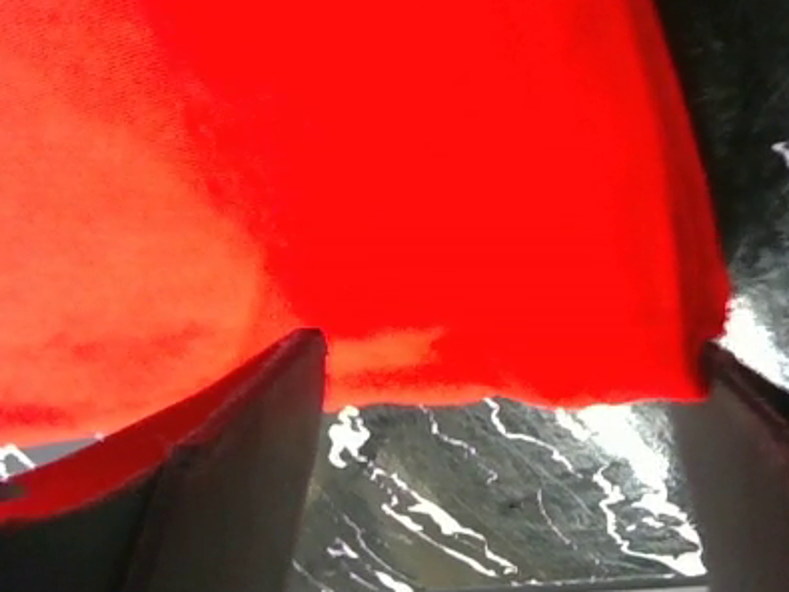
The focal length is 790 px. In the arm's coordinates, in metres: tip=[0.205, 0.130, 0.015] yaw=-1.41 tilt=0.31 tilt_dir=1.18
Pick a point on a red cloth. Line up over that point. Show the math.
Red cloth: pixel (248, 49)
Going straight down, the gripper lands at: (497, 339)
Gap right in the image ≈ -0.041 m
Gap up in the image ≈ 0.055 m
Image right, in the arm's axes = (cos(yaw), sin(yaw)) = (cos(-1.41), sin(-1.41)) = (0.160, -0.987)
Image up, in the arm's axes = (-sin(yaw), cos(yaw)) = (0.987, 0.160)
Move = gap right * image right + gap up * image up = -0.041 * (0.160, -0.987) + 0.055 * (0.987, 0.160) = (0.048, 0.049) m
Goal = tip + move = (0.205, 0.130) + (0.048, 0.049) = (0.253, 0.179) m
Length of the move = sqrt(0.048^2 + 0.049^2) = 0.069 m
Lined up before moving (within 0.02 m)? 0.069 >= 0.02, so no
